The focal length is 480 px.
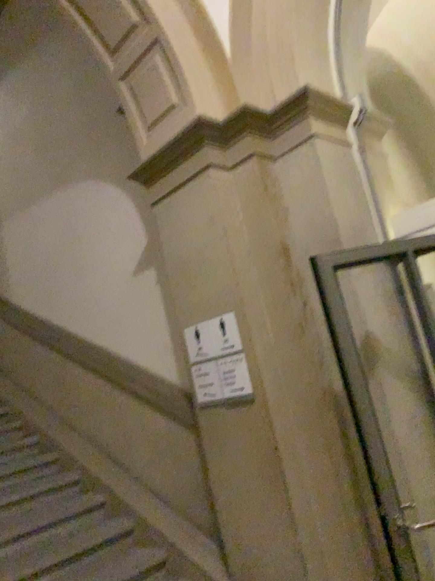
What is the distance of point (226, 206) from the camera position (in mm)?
2520

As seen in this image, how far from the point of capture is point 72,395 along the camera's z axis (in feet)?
13.7

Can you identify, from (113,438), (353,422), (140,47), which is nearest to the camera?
(353,422)

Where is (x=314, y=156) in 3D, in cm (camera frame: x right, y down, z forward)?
(51, -66, 251)

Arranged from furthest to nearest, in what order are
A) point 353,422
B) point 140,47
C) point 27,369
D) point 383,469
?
point 27,369 > point 140,47 > point 353,422 > point 383,469

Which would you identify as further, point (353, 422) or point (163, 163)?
point (163, 163)

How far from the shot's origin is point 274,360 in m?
2.42

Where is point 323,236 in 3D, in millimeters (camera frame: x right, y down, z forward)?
(556, -249, 2490)

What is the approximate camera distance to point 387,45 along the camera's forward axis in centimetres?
457

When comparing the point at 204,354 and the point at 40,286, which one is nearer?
the point at 204,354

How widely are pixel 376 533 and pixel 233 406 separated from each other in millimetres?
879

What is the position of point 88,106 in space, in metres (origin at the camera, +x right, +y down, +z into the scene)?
(-1.08, -1.50, 4.07)

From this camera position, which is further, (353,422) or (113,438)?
(113,438)

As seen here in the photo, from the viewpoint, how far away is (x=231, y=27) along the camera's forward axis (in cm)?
260

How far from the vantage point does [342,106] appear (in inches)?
103

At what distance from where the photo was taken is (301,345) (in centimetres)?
241

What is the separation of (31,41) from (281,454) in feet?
14.6

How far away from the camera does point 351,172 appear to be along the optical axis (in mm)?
2510

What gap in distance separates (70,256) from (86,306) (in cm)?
53

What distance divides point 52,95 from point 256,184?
9.57 feet

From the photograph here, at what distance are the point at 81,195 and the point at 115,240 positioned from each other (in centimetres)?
68

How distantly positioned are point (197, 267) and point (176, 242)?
0.22 metres

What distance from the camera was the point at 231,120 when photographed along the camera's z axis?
258 centimetres
